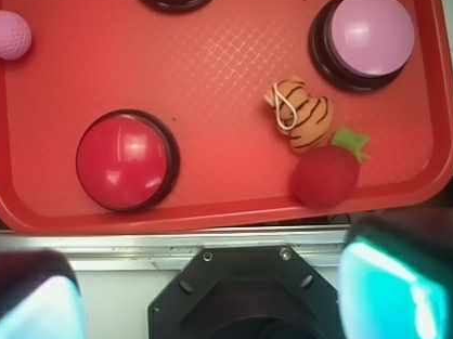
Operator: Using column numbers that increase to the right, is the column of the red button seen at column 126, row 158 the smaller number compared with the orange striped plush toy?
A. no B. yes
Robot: B
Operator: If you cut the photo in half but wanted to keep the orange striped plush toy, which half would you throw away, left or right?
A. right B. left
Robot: B
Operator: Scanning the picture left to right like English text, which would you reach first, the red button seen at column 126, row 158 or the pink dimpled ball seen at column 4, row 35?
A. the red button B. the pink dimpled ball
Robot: B
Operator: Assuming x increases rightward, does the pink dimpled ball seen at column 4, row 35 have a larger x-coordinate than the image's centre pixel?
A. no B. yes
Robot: A
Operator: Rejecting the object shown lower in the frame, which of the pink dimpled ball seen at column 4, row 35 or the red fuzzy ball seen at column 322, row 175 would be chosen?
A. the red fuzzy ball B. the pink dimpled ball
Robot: B
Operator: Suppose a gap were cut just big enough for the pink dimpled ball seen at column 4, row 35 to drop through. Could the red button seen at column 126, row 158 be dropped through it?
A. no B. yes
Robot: A
